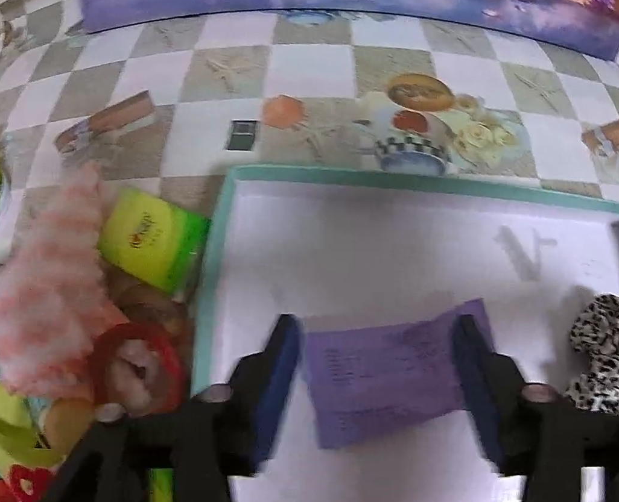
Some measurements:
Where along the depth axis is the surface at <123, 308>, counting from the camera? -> Depth: 20.5 centimeters.
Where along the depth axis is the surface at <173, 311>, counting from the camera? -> Depth: 20.5 centimeters.
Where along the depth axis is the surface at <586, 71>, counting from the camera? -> Depth: 27.3 centimeters.
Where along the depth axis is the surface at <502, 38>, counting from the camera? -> Depth: 28.2 centimeters.
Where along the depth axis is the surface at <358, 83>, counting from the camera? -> Depth: 25.6 centimeters.
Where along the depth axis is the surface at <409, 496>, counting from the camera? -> Depth: 16.6 centimeters.
